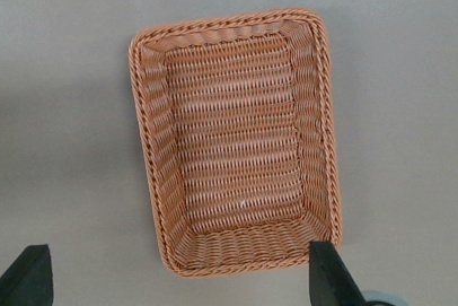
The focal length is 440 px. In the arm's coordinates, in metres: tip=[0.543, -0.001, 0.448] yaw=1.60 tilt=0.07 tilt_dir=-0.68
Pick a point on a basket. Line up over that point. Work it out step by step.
Basket: pixel (231, 92)
Going straight down, the gripper lands at: (214, 80)
Gap right in the picture ≈ 0.024 m
Gap up in the picture ≈ -0.016 m
Picture right, in the arm's axes = (cos(yaw), sin(yaw)) = (cos(1.60), sin(1.60)) = (-0.029, 1.000)
Picture up, in the arm's axes = (-sin(yaw), cos(yaw)) = (-1.000, -0.029)
Move = gap right * picture right + gap up * picture up = 0.024 * (-0.029, 1.000) + (-0.016) * (-1.000, -0.029) = (0.015, 0.024) m
New position = tip + move = (0.543, -0.001) + (0.015, 0.024) = (0.558, 0.023) m
Length of the move = sqrt(0.015^2 + 0.024^2) = 0.028 m
Lined up before the move (within 0.02 m)? 0.028 >= 0.02, so no
